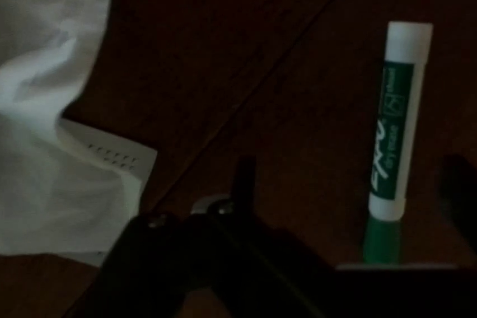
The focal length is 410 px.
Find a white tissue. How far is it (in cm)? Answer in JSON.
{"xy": [15, 139], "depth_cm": 16.1}
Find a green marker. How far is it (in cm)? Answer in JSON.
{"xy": [398, 132], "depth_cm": 18.5}
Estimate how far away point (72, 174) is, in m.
0.169
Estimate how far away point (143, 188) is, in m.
0.184
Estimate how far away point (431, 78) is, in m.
0.199
